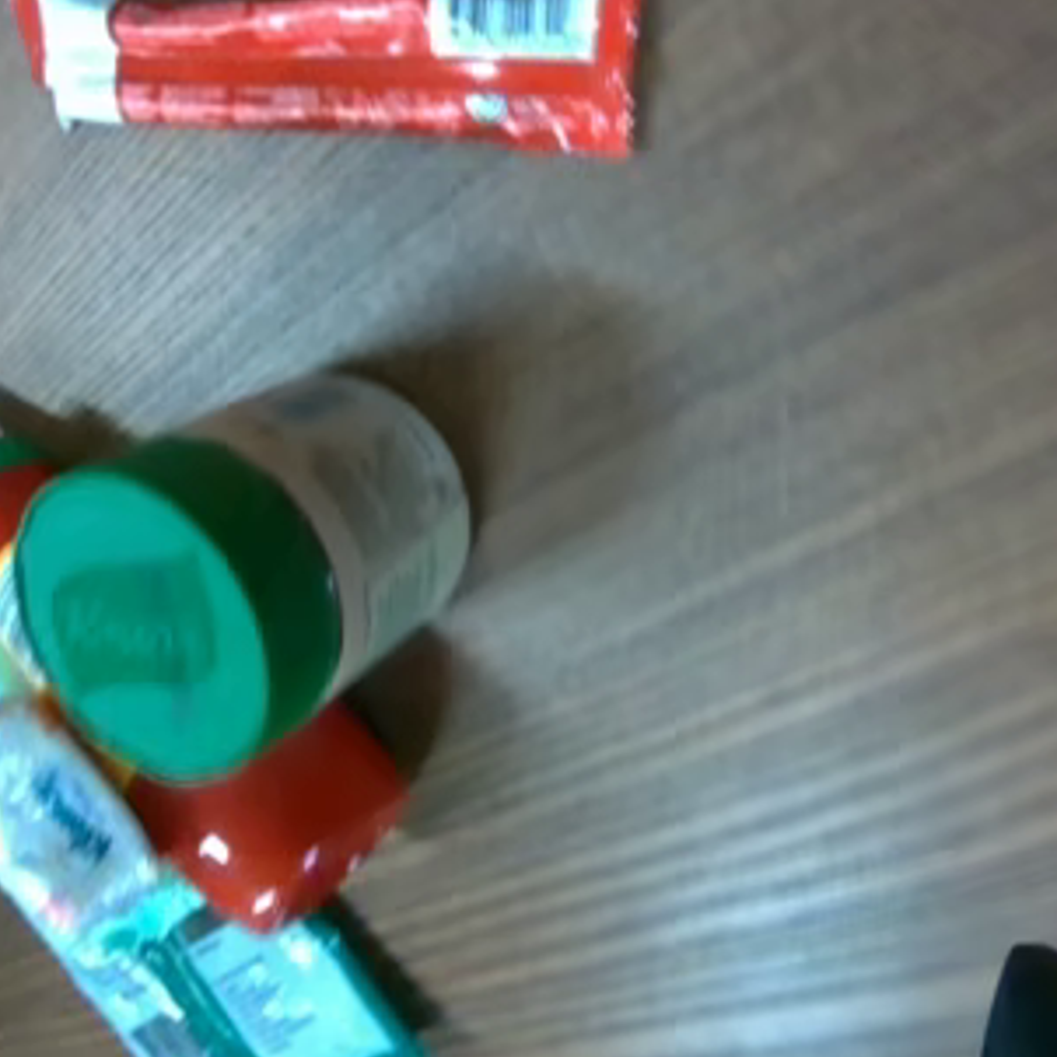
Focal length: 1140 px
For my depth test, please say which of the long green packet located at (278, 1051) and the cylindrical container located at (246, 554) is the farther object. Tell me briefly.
The long green packet, by depth.
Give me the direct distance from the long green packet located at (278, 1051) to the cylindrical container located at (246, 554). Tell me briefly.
About 0.228m.
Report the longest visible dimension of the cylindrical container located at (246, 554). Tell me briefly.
Maybe 0.098m.
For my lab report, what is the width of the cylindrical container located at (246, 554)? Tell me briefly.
Approximately 0.060m.
